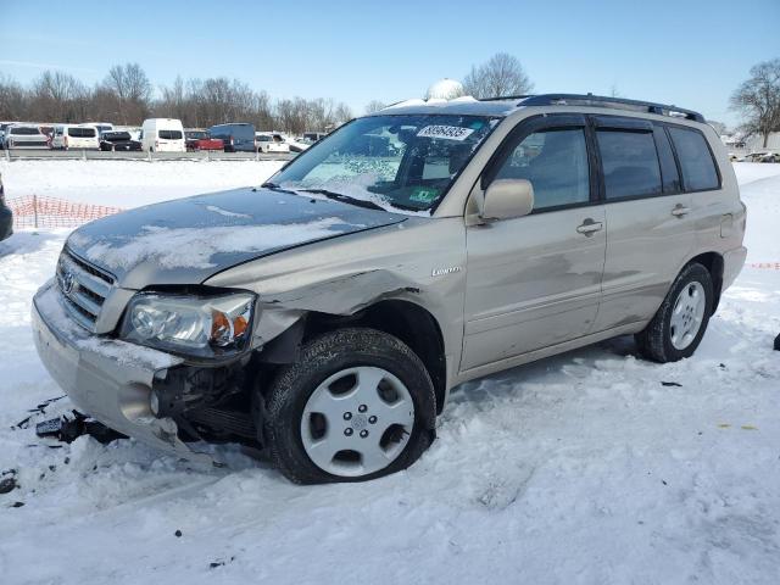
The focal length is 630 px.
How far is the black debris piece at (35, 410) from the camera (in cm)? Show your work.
Opposite edges: (14, 429), (59, 395)
Physical span ≈ 32.1 cm
Span in pixels = sqrt((59 - 14)^2 + (429 - 395)^2) = 56 px
Distance = focal length * physical span / span in pixels = 630 * 32.1 / 56 = 361.1 cm
